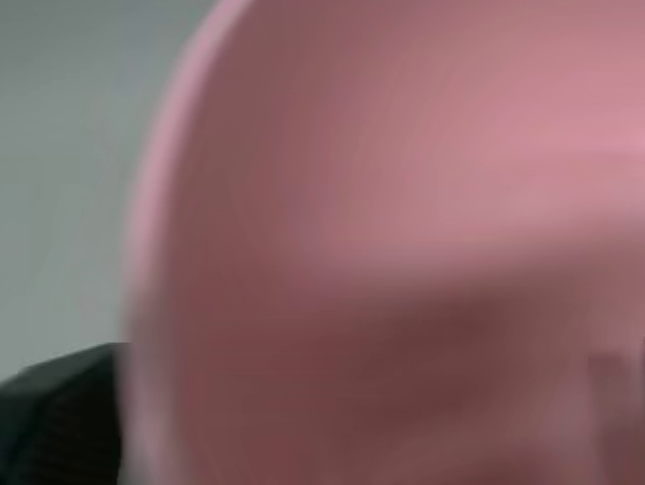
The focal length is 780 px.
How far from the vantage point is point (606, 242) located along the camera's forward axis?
5.22 inches

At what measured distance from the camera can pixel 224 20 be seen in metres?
0.092

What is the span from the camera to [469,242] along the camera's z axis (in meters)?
0.124

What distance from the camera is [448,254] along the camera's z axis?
12.1cm

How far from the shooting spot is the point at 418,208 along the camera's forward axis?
0.121m
